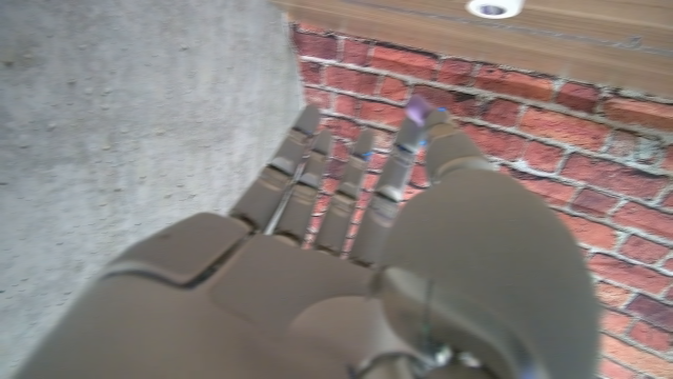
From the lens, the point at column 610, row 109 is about 21.4 in away.
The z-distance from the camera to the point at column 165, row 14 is 14.3 in.
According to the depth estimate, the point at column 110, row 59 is 12.5 in from the camera.
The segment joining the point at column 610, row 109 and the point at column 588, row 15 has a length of 16.8 in.
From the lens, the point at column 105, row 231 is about 14.8 in away.
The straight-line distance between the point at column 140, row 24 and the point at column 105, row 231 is 11.7 in.
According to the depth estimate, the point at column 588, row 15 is 10.9 in from the camera.
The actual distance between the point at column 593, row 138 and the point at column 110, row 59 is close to 37.0 in.
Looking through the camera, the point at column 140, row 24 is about 13.3 in away.
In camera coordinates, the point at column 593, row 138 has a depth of 21.7 in.
